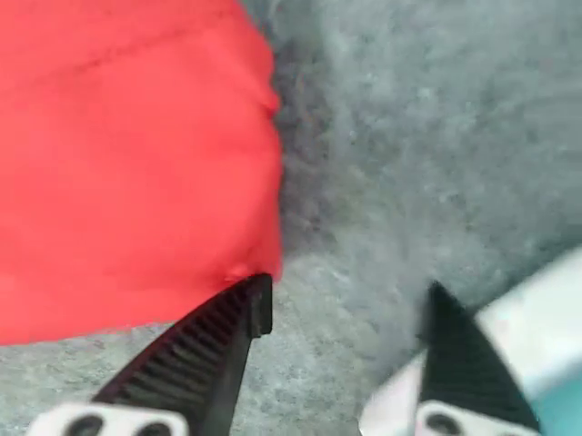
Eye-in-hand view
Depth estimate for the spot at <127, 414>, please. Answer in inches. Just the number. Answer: 2.9
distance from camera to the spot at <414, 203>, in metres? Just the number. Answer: 0.136
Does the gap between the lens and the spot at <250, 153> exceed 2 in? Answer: Yes
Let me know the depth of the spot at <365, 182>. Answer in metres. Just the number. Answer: 0.134
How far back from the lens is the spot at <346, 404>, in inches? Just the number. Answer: 7.6
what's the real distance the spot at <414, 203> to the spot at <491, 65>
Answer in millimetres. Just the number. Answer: 46
